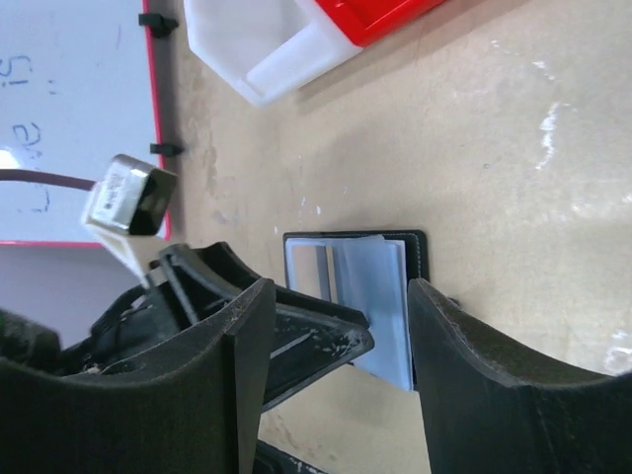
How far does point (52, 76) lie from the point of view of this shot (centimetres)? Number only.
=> 56.8
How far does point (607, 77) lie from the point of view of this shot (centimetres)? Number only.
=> 16.8
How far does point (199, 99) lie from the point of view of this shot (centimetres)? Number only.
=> 50.9
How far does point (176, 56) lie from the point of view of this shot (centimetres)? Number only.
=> 55.1
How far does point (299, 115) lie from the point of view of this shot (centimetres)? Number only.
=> 34.8
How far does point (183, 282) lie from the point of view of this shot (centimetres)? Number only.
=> 23.0
